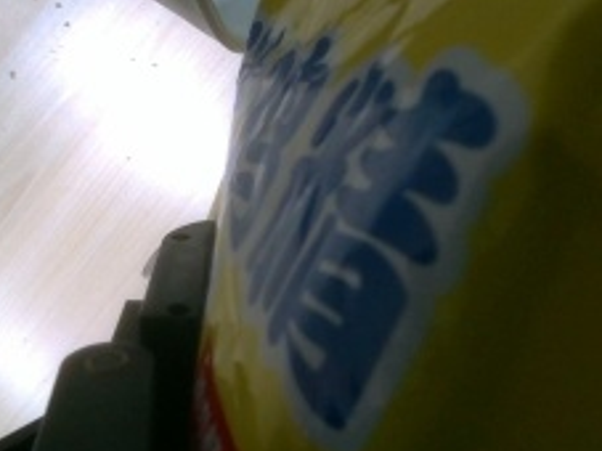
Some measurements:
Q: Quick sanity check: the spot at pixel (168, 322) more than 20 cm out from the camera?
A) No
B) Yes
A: A
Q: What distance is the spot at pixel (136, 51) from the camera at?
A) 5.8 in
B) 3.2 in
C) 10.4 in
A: C
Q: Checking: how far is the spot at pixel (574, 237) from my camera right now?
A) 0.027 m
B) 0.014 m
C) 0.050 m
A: C
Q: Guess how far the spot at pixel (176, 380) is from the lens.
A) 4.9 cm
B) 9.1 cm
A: B
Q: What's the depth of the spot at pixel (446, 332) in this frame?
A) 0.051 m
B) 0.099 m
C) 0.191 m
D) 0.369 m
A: A
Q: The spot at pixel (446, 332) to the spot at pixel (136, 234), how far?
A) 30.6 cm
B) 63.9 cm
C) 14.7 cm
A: A
